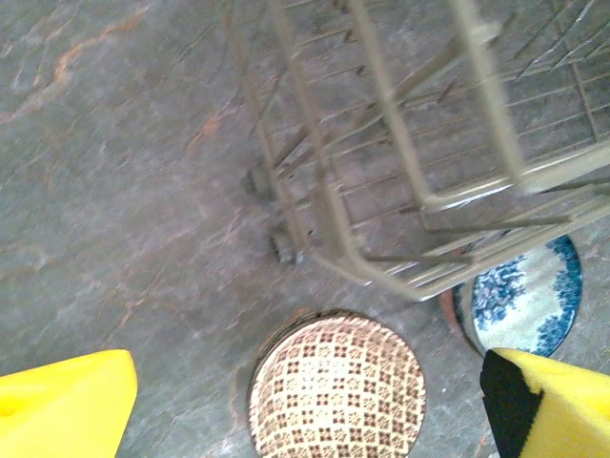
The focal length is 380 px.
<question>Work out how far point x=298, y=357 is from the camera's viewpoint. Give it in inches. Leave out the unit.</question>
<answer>11.0</answer>
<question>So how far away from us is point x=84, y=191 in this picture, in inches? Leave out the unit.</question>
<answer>10.8</answer>
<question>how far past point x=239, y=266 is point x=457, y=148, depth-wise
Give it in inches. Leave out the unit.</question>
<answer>2.5</answer>
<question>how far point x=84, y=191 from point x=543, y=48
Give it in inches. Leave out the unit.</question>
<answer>18.7</answer>
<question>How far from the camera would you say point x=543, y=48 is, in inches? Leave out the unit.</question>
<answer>15.9</answer>
